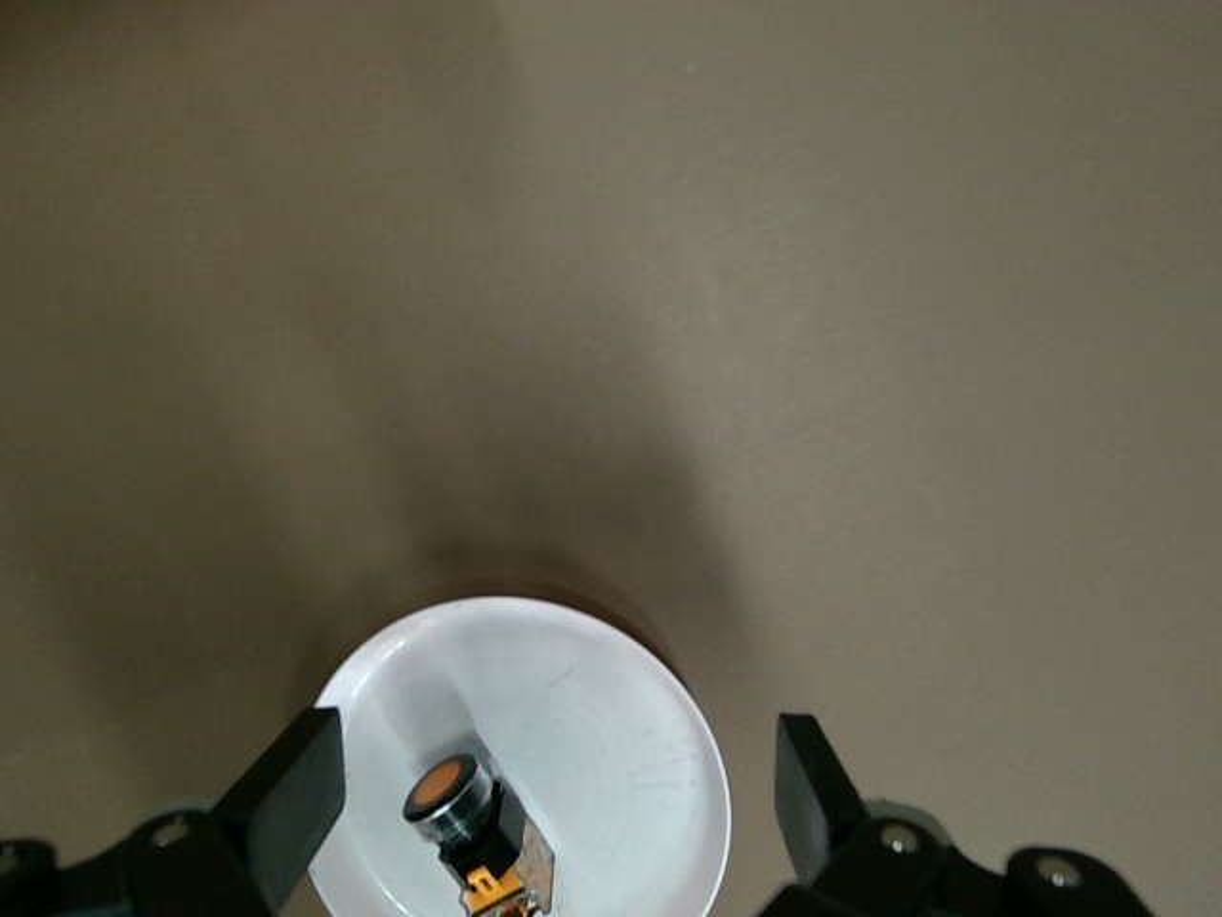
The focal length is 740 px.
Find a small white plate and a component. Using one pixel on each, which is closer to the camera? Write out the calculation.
Small white plate: at (604, 746), depth: about 31.9 cm
Component: at (464, 810), depth: about 28.8 cm
Depths: 28.8 < 31.9
Closer to the camera: component
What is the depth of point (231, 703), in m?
0.332
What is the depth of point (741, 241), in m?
0.298
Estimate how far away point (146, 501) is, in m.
0.325
